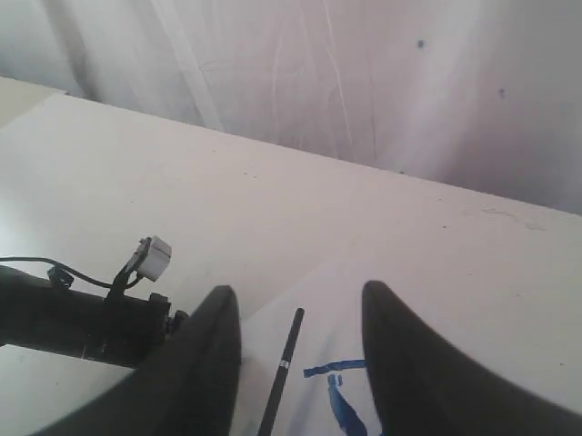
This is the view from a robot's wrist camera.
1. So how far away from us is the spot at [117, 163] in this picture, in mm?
Its depth is about 810 millimetres.
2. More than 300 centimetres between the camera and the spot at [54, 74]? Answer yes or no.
no
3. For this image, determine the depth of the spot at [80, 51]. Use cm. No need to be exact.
116 centimetres from the camera.
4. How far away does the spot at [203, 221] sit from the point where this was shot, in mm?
Roughly 646 millimetres from the viewpoint.
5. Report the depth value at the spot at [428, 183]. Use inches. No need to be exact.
Around 24 inches.
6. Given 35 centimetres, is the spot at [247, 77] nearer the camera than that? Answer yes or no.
no
